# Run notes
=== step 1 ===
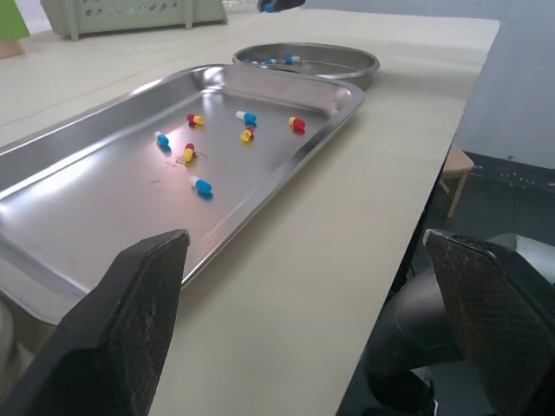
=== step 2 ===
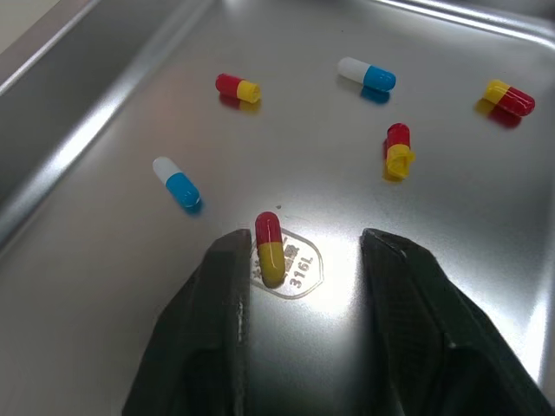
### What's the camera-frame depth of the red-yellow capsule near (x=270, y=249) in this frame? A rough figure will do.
100 mm

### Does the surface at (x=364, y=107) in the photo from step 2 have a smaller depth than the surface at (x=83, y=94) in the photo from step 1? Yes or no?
Yes

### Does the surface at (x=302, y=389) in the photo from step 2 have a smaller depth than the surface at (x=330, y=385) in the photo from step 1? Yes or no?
Yes

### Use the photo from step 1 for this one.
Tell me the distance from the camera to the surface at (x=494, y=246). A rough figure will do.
78 mm

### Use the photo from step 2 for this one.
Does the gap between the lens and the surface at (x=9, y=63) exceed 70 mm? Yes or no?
Yes

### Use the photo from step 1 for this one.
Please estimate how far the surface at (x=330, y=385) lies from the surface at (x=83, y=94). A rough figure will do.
411 mm

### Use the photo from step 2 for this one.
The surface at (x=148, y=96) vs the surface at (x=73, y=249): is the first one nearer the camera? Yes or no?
No

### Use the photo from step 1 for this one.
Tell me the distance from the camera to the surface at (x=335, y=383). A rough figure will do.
135 mm

